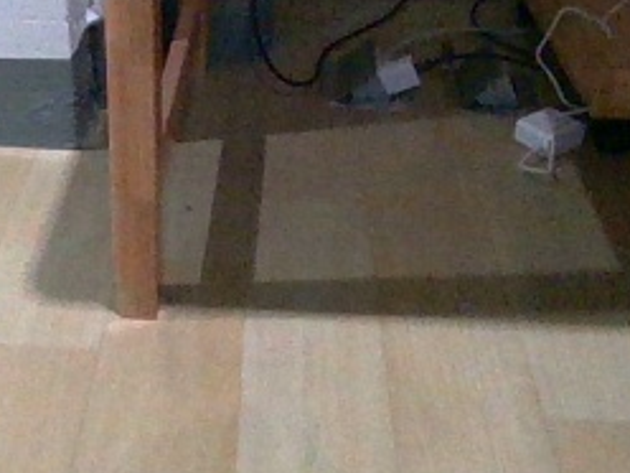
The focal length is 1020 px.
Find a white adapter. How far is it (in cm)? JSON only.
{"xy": [547, 130], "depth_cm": 108.9}
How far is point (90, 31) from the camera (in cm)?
117.8
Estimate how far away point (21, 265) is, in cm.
93.8
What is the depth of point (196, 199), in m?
1.031
